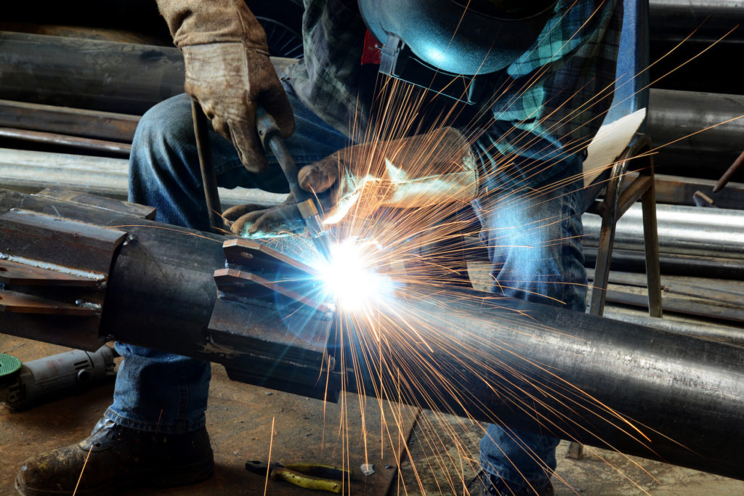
From where this photo was taken, how far away is the welding torch?
Answer:
33.7 in
Report the depth value at the denim jeans at x=185, y=207.
Answer:
39.4 in
Guess how far the blue jeans at x=180, y=203 is from the lens.
Answer:
39.2 in
Check: the brown work glove at x=373, y=181 nearer than 23 in to camera?
Answer:
No
